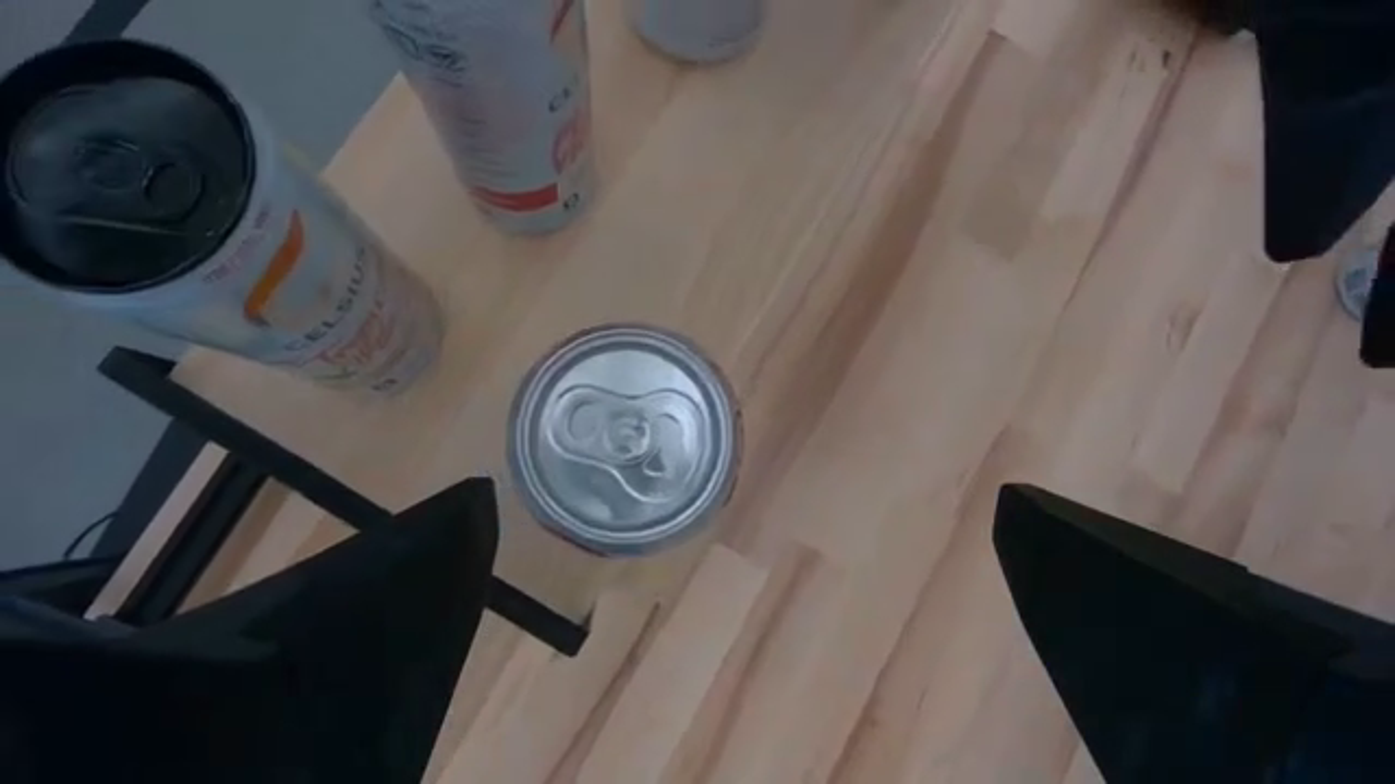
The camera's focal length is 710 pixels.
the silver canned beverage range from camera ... 0.18 m
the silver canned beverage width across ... 0.06 m
